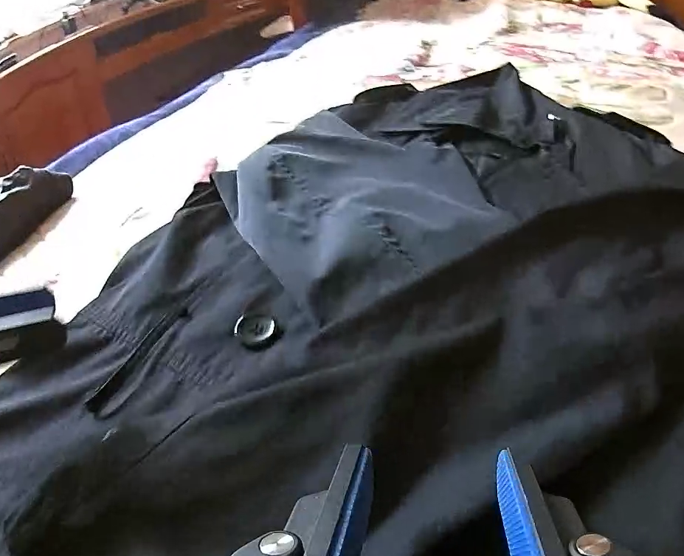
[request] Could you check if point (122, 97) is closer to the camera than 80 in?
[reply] Yes
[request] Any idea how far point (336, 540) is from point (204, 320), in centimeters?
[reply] 19.2 cm
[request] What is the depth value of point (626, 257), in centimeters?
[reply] 20.4 cm
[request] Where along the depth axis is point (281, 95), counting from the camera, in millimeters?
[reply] 564 mm
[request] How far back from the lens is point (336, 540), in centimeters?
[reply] 7.3 cm
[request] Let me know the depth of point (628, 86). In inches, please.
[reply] 18.8 in
